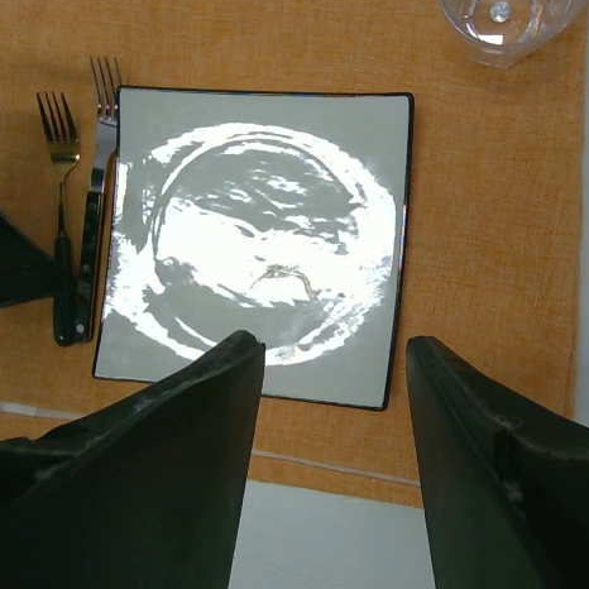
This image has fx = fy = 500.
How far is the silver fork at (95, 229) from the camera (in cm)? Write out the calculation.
Actual size ≈ 21.4 cm
Endpoints: (89, 340), (106, 58)
Size in pixels = √((106 − 89)² + (340 − 58)²) = 283 px
Distance = focal length × actual size ÷ size in pixels = 500 × 21.4 ÷ 283 = 37.8 cm
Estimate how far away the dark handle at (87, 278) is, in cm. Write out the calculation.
Actual size ≈ 11.4 cm
Endpoints: (82, 341), (96, 191)
Size in pixels = √((96 − 82)² + (341 − 191)²) = 151 px
Distance = focal length × actual size ÷ size in pixels = 500 × 11.4 ÷ 151 = 37.7 cm
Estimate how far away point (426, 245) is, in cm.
34.4
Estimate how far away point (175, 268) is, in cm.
36.1
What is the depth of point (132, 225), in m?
0.366
